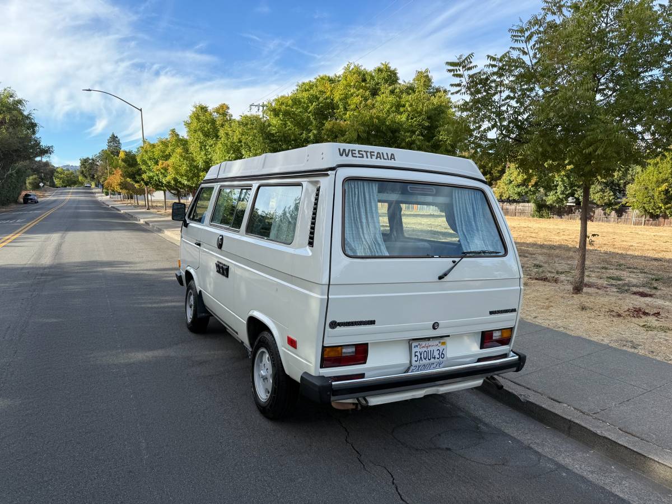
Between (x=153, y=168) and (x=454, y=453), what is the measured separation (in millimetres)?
35264

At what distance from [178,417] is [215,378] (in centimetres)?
84

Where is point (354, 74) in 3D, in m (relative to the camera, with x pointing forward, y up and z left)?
(19.94, 7.77, -0.80)

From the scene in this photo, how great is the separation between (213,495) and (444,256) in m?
2.25

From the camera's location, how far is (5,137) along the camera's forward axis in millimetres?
40375

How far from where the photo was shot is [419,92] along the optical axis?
14.3 meters

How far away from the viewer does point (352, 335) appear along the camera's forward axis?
3.08 meters

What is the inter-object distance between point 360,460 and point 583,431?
5.91ft

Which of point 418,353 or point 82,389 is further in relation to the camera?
point 82,389

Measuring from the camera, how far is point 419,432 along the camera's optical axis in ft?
12.2

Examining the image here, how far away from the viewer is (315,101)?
16.6 m

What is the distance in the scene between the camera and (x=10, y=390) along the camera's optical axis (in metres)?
4.23

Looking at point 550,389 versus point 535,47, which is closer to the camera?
point 550,389

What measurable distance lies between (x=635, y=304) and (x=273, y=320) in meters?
7.16

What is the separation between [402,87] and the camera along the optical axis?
16859 mm

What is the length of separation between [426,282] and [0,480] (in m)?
3.08

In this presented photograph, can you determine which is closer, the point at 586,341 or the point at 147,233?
the point at 586,341

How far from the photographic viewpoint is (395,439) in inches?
140

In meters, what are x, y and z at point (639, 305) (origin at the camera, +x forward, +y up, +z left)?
(7.82, -0.92, -5.21)

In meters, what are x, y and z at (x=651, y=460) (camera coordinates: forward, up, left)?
(3.15, -1.45, -2.18)

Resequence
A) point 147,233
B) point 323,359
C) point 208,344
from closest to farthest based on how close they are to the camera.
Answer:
point 323,359, point 208,344, point 147,233

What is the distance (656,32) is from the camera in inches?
263

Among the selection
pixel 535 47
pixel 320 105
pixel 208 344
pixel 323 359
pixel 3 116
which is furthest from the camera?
pixel 3 116
